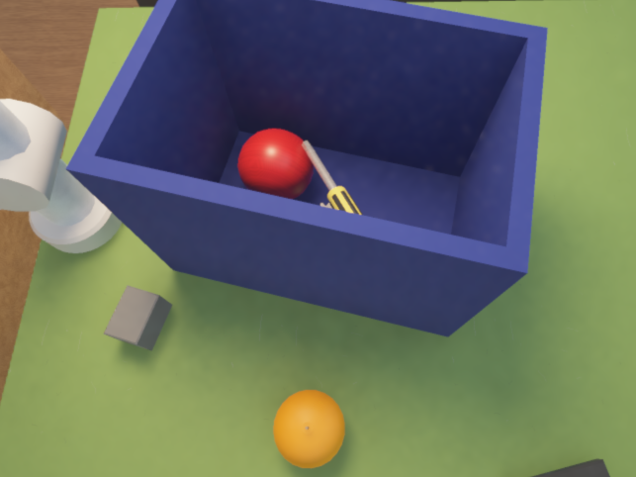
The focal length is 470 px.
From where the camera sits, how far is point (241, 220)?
31.8 cm

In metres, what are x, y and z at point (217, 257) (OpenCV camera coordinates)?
(-0.089, 0.017, 0.424)

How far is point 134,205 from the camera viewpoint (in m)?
0.347

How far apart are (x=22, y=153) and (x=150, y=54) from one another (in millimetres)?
145

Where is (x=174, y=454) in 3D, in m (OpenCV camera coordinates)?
(-0.133, 0.200, 0.453)

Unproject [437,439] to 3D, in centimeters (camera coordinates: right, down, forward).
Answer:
(11.3, 18.8, 44.7)

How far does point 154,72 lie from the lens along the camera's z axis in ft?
1.191

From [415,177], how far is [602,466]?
0.332 metres

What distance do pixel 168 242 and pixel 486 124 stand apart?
315 mm

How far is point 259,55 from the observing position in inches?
17.34

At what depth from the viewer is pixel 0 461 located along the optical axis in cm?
45.8

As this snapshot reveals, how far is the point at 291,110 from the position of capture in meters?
0.509

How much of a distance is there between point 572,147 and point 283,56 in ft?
1.205

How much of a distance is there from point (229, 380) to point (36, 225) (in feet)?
0.858

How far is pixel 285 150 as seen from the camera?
18.68 inches

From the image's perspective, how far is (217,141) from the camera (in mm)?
517

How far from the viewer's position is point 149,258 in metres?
0.525

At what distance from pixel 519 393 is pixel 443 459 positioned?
0.098 m
